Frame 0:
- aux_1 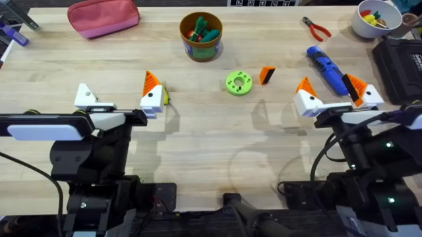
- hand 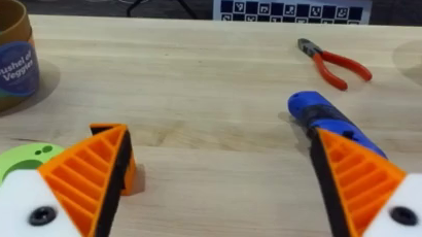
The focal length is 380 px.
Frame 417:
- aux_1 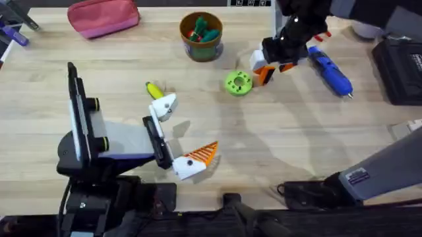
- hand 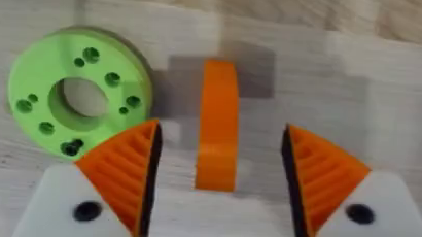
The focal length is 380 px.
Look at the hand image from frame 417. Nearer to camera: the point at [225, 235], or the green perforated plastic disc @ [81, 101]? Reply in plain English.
The green perforated plastic disc @ [81, 101] is nearer the lens.
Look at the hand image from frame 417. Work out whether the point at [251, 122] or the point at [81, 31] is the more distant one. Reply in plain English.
The point at [251, 122] is the more distant one.
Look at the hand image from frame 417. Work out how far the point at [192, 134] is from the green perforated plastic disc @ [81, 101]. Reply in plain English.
Just about 8.1 cm.
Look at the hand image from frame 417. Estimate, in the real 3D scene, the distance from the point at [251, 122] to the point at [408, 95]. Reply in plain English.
Looks like 10.8 cm.
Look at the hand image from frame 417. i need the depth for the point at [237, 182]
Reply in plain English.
28.8 cm from the camera.
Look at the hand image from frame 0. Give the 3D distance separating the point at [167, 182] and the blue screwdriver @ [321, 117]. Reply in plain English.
Roughly 17.3 cm in a straight line.
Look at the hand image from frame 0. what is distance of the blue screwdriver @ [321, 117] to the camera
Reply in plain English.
39.4 cm.
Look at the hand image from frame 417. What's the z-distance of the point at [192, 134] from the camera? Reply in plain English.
Its depth is about 27.0 cm.
